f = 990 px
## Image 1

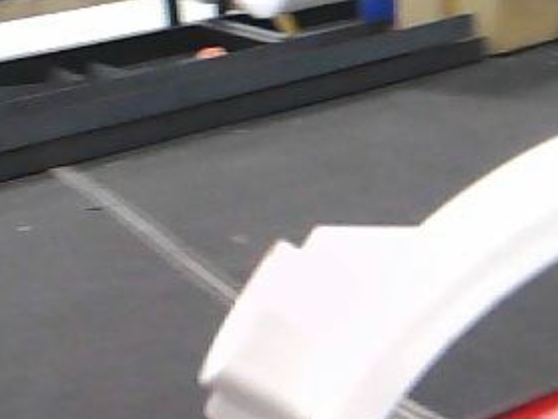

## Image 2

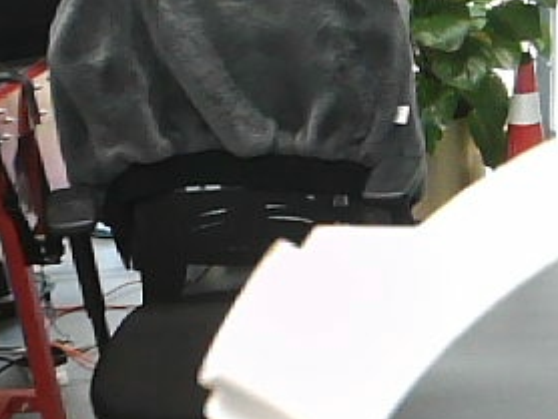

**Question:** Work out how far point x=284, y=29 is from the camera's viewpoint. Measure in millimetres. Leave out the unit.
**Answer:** 1750

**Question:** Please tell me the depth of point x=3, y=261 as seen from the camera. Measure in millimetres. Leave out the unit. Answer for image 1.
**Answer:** 963

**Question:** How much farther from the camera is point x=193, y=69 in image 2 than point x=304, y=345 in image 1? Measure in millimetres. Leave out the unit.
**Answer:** 1650

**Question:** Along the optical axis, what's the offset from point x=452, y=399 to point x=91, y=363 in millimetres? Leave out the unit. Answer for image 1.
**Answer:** 105

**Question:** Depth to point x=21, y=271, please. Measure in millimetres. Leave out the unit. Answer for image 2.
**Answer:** 1975

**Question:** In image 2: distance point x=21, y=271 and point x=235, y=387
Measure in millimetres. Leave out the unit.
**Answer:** 1951

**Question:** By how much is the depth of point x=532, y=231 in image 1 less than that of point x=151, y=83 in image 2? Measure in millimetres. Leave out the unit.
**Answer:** 1674

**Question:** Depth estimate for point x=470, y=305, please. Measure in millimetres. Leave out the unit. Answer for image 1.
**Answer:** 100

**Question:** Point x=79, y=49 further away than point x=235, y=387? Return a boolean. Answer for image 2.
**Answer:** True

